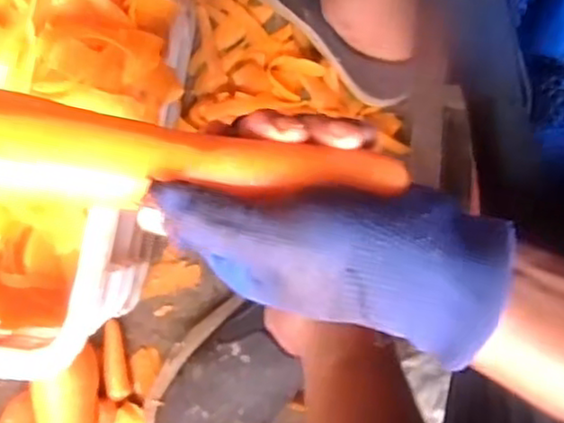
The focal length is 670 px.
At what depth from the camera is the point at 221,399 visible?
62.9cm

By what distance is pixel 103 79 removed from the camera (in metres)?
0.38

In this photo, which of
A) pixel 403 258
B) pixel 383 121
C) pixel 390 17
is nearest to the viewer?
pixel 403 258

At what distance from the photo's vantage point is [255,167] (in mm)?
294

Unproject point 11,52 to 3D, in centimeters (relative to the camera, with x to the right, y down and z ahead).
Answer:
(-16.1, -9.4, 37.5)

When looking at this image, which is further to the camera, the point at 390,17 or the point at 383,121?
the point at 383,121

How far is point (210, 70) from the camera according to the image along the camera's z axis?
26.85 inches

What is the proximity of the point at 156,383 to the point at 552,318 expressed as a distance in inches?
16.88

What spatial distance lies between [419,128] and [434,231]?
427mm

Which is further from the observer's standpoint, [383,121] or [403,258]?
[383,121]

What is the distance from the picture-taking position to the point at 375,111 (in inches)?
27.15

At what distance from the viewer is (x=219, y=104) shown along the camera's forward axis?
0.66 metres

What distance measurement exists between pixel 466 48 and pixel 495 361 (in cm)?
16.3

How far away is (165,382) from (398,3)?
0.40 metres

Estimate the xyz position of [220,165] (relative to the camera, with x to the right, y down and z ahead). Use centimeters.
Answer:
(-2.8, -2.2, 29.6)

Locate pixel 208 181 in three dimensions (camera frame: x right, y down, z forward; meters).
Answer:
(-0.033, -0.015, 0.295)

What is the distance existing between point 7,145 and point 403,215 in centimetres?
17.2

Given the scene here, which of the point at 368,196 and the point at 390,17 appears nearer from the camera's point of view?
the point at 368,196

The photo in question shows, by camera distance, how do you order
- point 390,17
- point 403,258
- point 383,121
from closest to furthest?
point 403,258 → point 390,17 → point 383,121

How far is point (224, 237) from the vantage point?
282 millimetres

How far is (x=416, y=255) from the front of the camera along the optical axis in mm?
275

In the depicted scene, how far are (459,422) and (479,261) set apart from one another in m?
0.12

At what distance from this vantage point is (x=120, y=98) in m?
0.39
